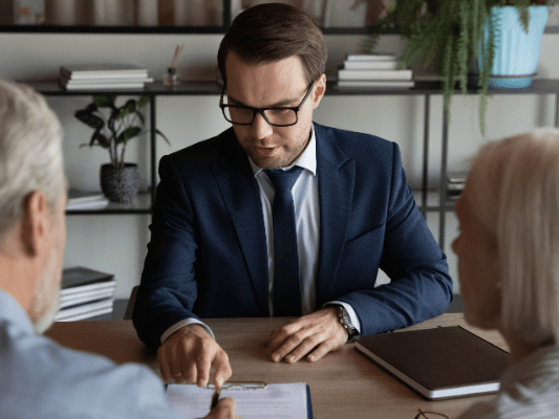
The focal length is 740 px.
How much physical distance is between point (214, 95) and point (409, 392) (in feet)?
6.78

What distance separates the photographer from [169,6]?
3.21 metres

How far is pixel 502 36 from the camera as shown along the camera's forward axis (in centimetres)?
286

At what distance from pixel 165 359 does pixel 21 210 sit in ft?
2.08

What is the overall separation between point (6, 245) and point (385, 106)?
8.57 feet

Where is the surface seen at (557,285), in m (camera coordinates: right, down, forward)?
(0.30, 0.08, 0.82)

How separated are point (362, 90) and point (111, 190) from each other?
110 cm

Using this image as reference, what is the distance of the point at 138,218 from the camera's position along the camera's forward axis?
11.0 feet

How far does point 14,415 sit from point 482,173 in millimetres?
599

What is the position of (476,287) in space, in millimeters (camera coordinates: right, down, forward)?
(256, 102, 971)

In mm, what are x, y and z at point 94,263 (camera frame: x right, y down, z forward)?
(-840, 246, 3363)

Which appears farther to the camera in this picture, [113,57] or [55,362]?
[113,57]

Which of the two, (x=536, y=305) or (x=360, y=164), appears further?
(x=360, y=164)

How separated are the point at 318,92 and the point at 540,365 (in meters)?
1.07

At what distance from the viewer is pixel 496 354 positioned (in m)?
1.42

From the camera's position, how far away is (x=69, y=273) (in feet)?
9.75

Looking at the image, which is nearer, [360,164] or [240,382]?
[240,382]

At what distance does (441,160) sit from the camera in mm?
3345

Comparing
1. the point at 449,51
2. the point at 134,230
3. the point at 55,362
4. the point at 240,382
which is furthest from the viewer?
the point at 134,230

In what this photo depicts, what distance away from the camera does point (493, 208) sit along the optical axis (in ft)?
2.91

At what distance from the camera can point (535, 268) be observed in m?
0.83

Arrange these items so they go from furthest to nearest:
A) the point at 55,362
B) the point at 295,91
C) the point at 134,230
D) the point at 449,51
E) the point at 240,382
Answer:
the point at 134,230, the point at 449,51, the point at 295,91, the point at 240,382, the point at 55,362

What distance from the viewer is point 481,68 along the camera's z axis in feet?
9.07
